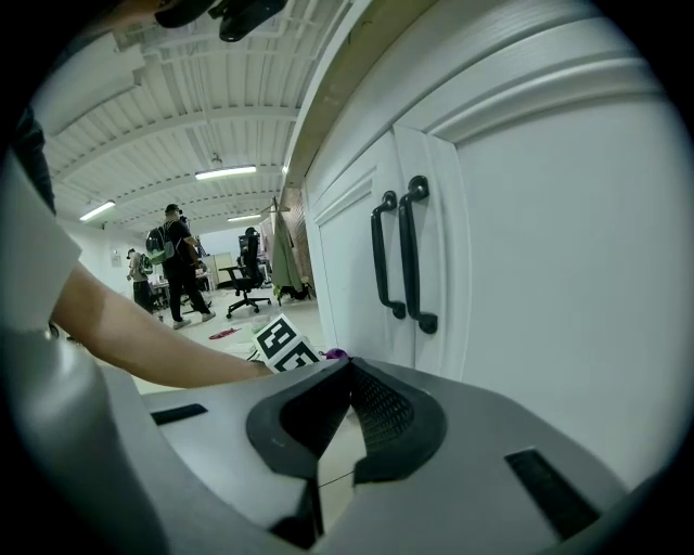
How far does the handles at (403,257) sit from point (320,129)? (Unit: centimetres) 26.1cm
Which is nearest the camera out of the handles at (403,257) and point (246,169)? the handles at (403,257)
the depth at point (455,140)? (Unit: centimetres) 7.7cm
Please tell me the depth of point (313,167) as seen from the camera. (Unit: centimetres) 30.1cm
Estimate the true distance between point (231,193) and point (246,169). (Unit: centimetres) 184.3cm
